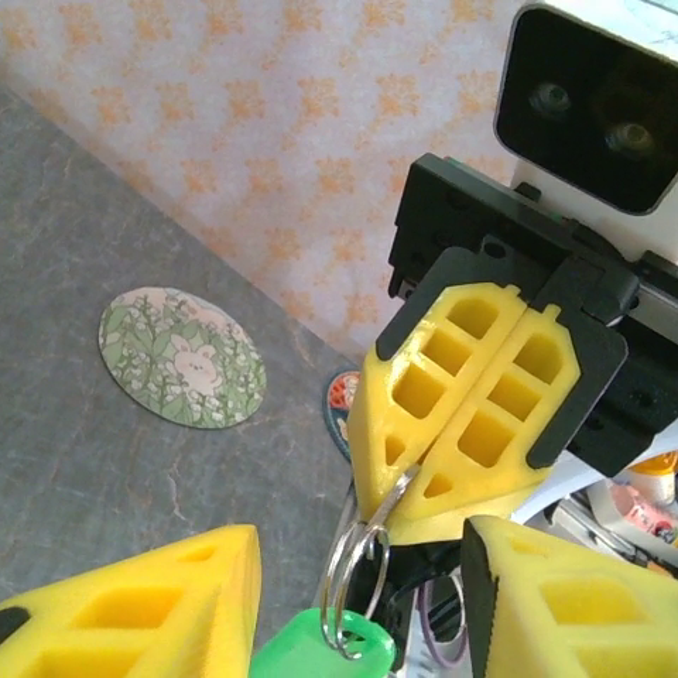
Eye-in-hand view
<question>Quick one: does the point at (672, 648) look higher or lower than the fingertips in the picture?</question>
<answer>lower</answer>
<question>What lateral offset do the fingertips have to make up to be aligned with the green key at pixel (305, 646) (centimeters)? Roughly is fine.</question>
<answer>left by 1</answer>
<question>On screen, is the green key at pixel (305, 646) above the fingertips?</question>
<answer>no</answer>
